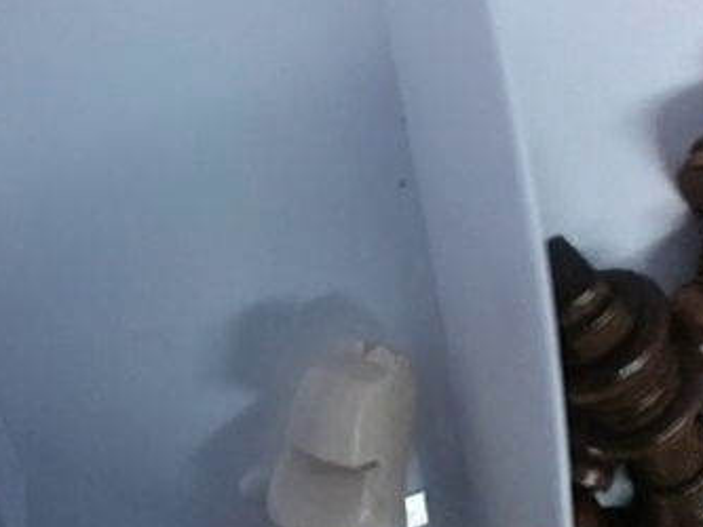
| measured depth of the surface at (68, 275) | 8 cm |
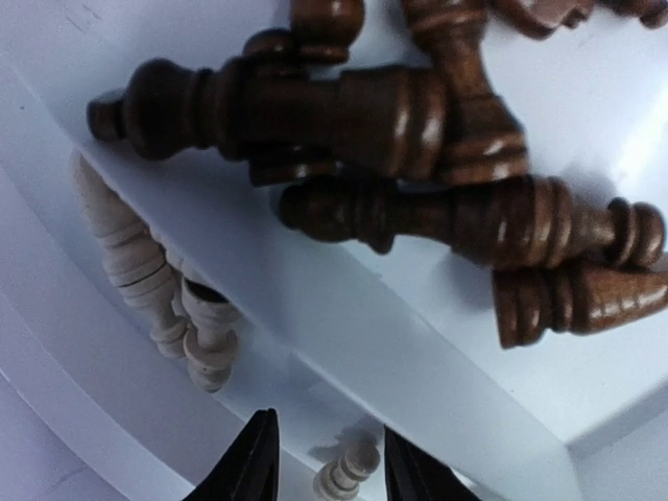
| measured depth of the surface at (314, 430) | 10 cm |
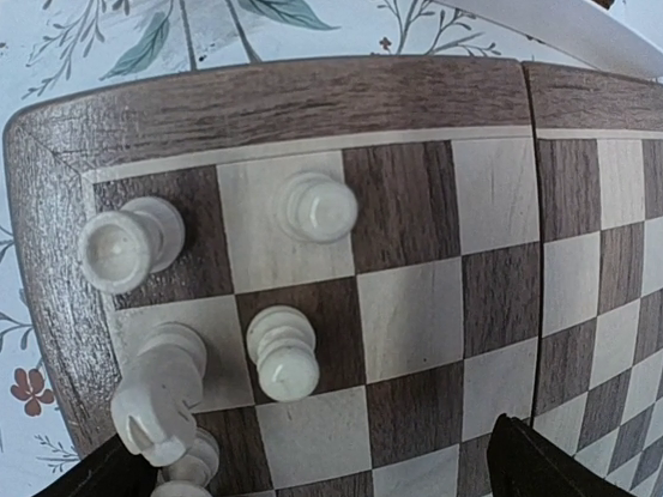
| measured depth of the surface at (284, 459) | 10 cm |
